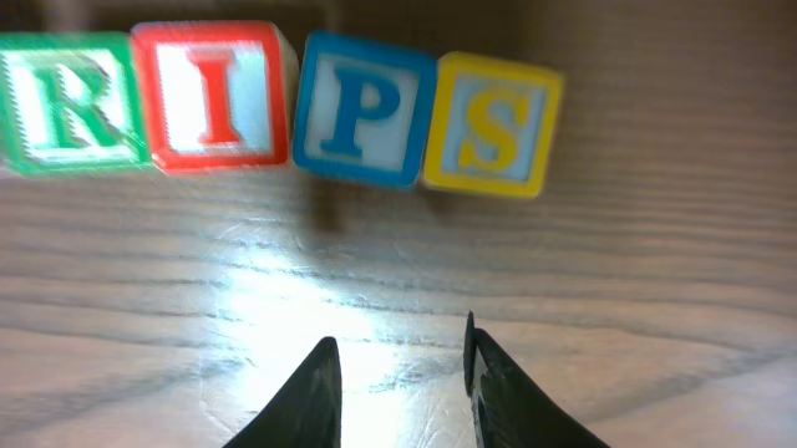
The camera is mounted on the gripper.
Question: Gripper aimed at the block located at (496, 100), within 30mm?
Answer: no

Question: How far should you strafe to line up with the cube located at (70, 110)?
Answer: Estimate: 68mm to the left.

Question: To aim the TCP right at the cube located at (70, 110), is that up or down in the image?
Answer: Looks like up.

